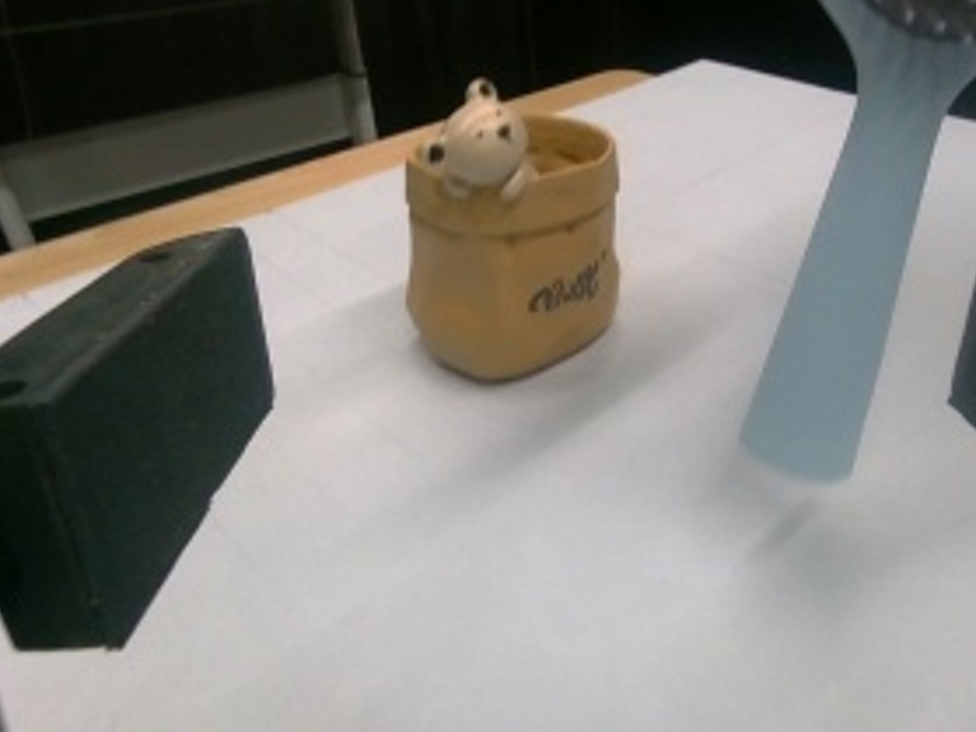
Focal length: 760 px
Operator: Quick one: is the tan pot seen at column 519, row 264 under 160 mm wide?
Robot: Yes.
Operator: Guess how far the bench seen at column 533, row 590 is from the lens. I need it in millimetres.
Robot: 207 mm.
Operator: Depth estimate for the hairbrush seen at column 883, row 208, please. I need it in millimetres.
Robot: 189 mm.
